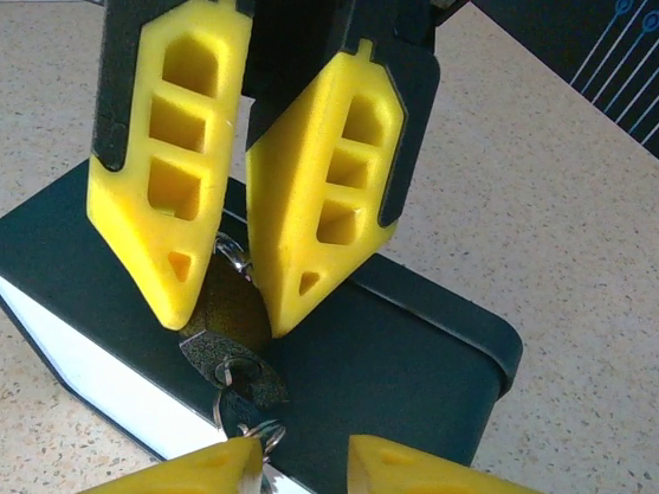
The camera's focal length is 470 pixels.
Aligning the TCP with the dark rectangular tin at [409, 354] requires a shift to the right.
